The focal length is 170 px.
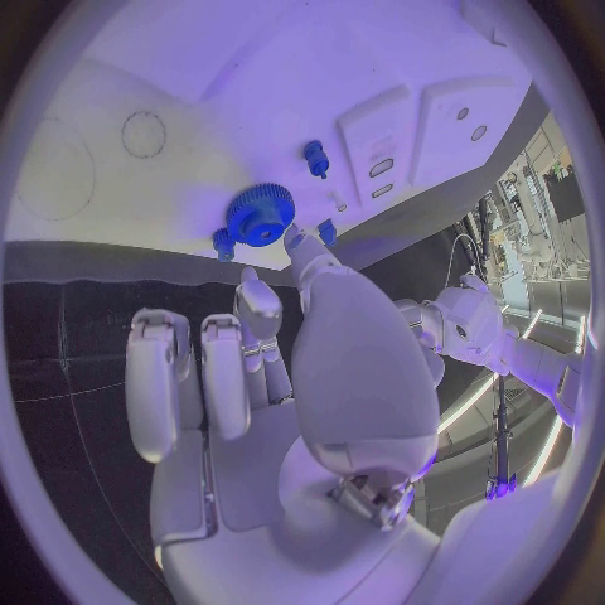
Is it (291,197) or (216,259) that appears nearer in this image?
(291,197)

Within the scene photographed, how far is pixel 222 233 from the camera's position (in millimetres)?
142

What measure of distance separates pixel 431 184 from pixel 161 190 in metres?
0.294

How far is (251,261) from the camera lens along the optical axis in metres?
0.235

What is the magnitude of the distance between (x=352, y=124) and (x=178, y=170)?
10.8 centimetres

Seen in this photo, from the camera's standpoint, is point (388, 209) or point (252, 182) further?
point (388, 209)

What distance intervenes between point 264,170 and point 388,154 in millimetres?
101

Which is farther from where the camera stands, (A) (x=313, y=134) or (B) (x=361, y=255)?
(B) (x=361, y=255)

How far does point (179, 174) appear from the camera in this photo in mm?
77

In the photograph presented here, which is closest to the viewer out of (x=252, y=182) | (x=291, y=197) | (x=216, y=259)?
(x=252, y=182)

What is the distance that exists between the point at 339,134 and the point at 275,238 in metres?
0.091

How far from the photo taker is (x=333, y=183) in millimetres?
140

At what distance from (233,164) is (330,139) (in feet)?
0.217

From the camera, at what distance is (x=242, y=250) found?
0.197 m

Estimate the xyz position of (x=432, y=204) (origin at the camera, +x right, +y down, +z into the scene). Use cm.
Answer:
(25.4, -14.7, 23.8)

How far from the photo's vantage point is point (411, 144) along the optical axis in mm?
101

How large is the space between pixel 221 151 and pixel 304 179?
0.229ft

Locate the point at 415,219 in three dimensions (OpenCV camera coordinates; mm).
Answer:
(246, -138, 289)

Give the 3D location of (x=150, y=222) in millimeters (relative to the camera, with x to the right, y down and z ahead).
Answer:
(-111, -48, 94)

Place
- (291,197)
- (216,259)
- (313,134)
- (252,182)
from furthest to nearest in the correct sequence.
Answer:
(216,259)
(291,197)
(252,182)
(313,134)

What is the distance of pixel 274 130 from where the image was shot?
0.079 meters

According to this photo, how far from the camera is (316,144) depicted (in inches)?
3.70

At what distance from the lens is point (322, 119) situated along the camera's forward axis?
7.9 cm
